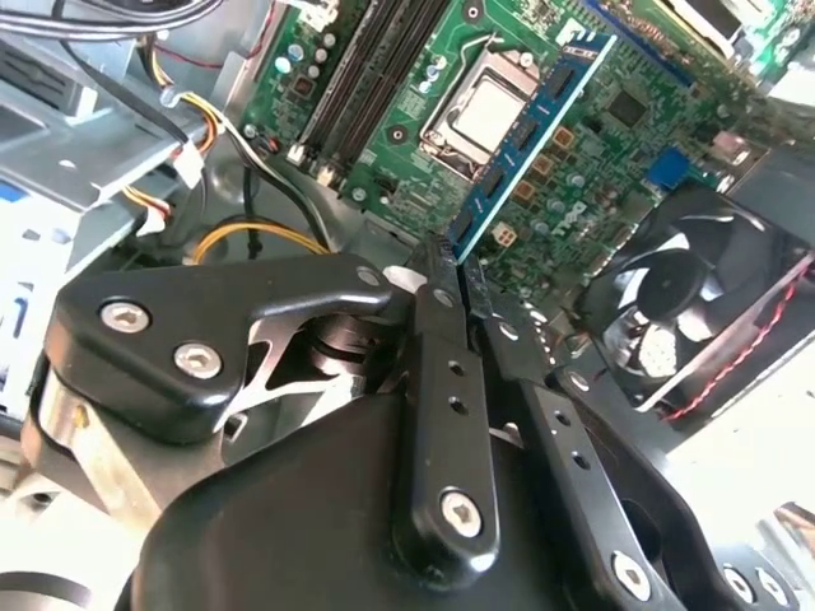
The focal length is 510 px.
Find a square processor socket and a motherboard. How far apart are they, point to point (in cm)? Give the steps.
Square processor socket: pixel (471, 121), depth ≈ 28.5 cm
Motherboard: pixel (391, 98), depth ≈ 28.1 cm
Gap in the image plane ≈ 4.7 cm
Depth gap = 28.5 - 28.1 = 0.4 cm
Total distance = √(gap in the image plane² + depth gap²) = √(4.7² + 0.4²) = 4.7 cm
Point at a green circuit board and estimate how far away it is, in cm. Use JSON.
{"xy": [583, 196], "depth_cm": 31.6}
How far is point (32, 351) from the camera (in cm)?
18.9
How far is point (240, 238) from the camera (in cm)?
33.5
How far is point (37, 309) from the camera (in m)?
0.179
